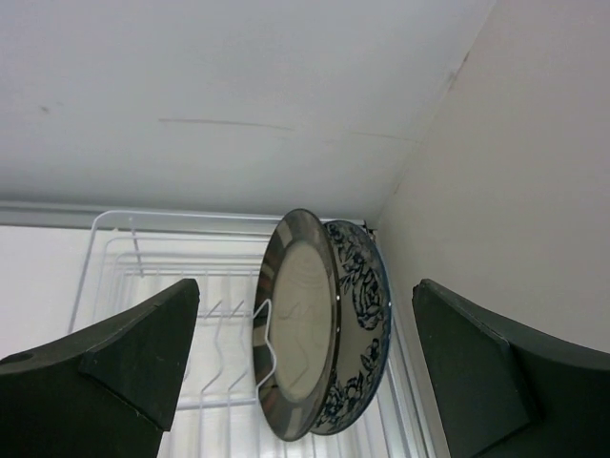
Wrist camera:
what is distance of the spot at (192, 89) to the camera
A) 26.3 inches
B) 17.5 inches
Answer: B) 17.5 inches
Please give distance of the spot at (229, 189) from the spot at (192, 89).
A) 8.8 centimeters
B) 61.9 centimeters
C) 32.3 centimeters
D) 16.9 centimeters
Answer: D) 16.9 centimeters
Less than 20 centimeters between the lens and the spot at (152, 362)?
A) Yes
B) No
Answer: A) Yes
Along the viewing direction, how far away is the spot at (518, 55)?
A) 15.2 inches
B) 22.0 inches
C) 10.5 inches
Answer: A) 15.2 inches
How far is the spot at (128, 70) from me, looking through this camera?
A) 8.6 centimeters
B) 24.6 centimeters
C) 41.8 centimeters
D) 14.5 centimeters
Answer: C) 41.8 centimeters
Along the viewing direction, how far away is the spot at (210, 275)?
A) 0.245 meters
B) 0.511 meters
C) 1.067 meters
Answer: B) 0.511 meters
